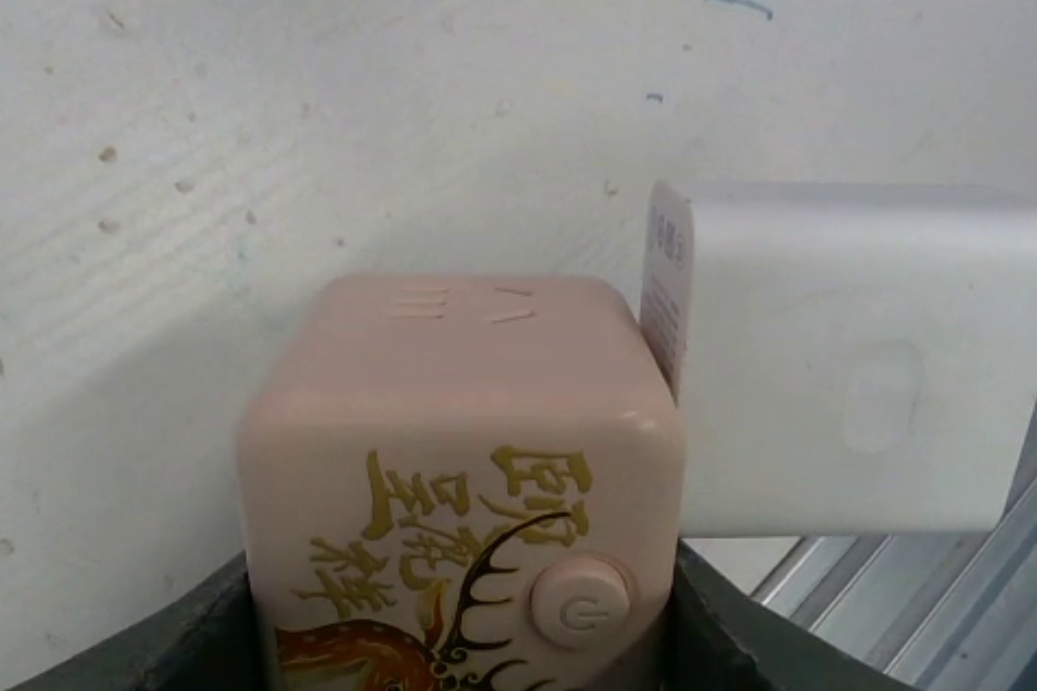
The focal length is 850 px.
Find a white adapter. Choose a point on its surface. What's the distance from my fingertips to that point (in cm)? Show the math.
Where the fingertips would meet: at (474, 540), depth: about 14.8 cm
White adapter: at (852, 336), depth: about 11.7 cm
Forward = object depth - fingertip depth = 11.7 - 14.8 = -3.1 cm
Right of the fingertips: about 5.4 cm
Down from the fingertips: about -3.3 cm
Straight-line distance = sqrt(forward^2 + right^2 + down^2) = sqrt((-3.1)^2 + 5.4^2 + (-3.3)^2) = 7.0 cm
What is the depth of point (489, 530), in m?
0.104
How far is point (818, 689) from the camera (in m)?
0.080
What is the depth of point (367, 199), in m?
0.202
